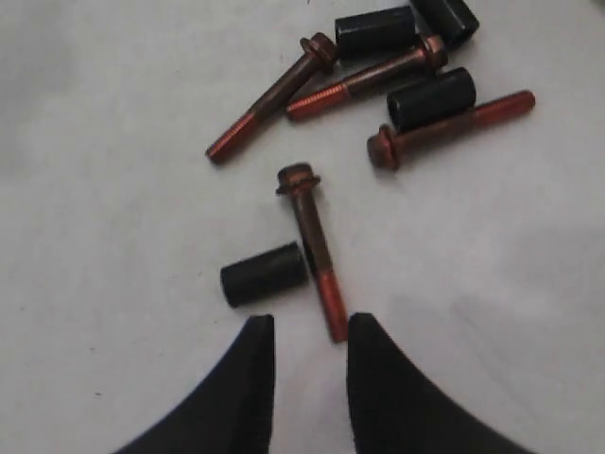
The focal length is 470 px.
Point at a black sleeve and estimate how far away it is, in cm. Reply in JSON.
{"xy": [266, 274], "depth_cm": 19.0}
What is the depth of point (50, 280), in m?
0.205
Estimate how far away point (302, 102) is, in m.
0.209
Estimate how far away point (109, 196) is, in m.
0.210
